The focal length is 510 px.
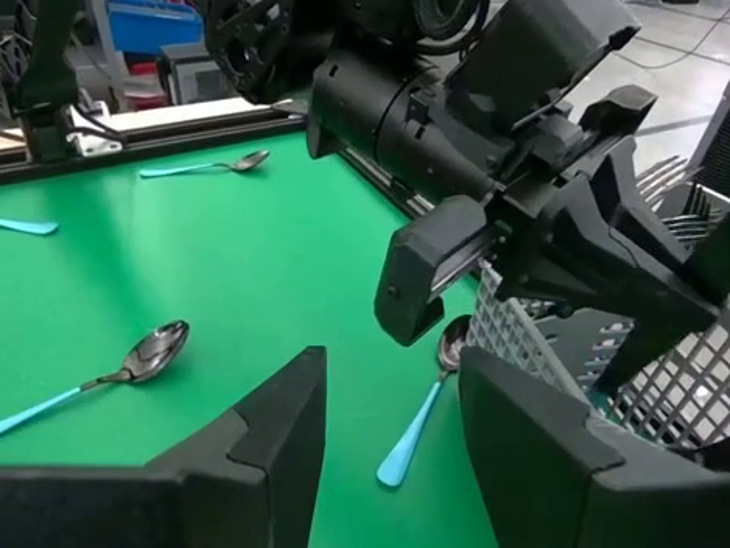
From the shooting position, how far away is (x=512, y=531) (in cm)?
8.0

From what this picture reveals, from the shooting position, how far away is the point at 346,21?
0.231 metres

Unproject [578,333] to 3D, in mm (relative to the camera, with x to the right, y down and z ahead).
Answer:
(130, 37, 312)

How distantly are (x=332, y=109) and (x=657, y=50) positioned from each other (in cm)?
515.9

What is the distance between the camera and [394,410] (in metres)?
0.391

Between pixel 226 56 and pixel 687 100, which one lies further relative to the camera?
pixel 687 100

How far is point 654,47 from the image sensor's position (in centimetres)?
439.4

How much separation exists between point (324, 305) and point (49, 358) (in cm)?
23.8

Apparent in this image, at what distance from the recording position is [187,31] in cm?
262.4

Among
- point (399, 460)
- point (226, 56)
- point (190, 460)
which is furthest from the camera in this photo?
point (399, 460)

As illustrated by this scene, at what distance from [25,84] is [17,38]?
0.198 feet

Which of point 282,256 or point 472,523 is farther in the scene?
point 282,256

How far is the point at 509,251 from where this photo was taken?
0.211 m

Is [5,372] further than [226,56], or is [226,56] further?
[5,372]

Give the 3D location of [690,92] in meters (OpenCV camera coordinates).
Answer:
(2.355, -1.316, 3.724)

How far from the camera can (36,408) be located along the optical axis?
36.3 cm

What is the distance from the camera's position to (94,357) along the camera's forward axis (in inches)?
16.13

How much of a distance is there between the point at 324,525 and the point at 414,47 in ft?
0.919

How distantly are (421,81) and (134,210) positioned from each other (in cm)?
46.6

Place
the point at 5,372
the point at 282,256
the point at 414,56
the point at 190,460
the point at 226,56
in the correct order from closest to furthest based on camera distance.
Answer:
the point at 190,460, the point at 414,56, the point at 226,56, the point at 5,372, the point at 282,256

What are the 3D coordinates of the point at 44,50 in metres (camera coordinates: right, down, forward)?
(-0.341, -0.238, 0.520)

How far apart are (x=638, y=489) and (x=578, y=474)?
0.033 feet

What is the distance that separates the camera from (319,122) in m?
0.256
